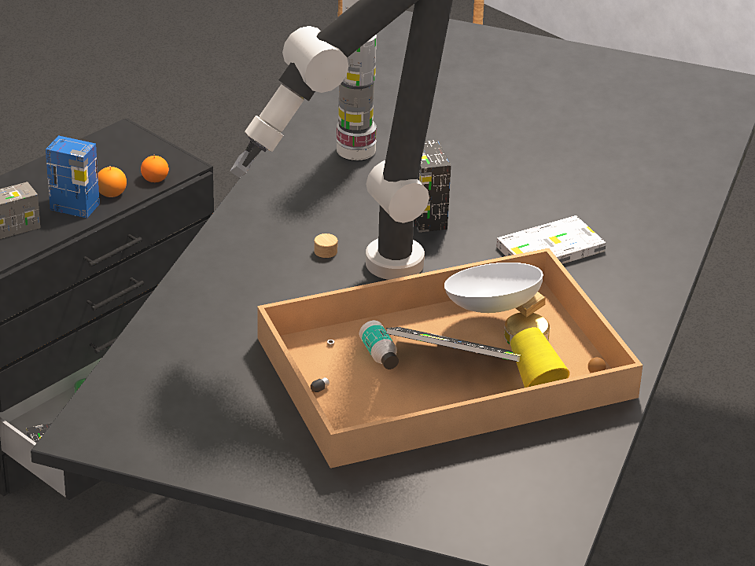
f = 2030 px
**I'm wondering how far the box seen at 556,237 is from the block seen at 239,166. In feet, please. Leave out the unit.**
2.4

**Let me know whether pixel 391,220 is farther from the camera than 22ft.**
no

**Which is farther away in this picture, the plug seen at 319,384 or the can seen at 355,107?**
can

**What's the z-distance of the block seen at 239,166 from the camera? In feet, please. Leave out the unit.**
12.2

